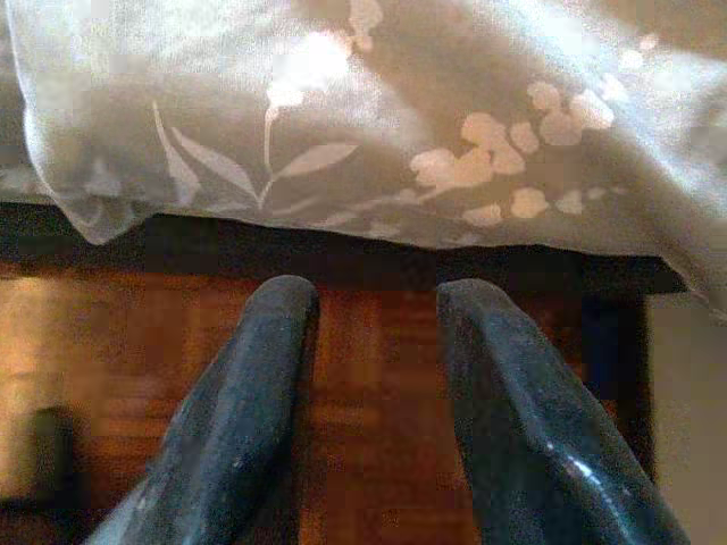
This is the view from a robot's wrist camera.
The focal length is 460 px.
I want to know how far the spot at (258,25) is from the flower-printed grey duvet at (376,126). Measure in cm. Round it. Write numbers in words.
five centimetres
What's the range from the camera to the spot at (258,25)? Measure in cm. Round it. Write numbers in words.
fifteen centimetres
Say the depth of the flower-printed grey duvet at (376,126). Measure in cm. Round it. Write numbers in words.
sixteen centimetres
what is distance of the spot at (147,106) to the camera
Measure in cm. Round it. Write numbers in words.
sixteen centimetres
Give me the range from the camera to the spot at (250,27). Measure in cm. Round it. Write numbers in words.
fifteen centimetres
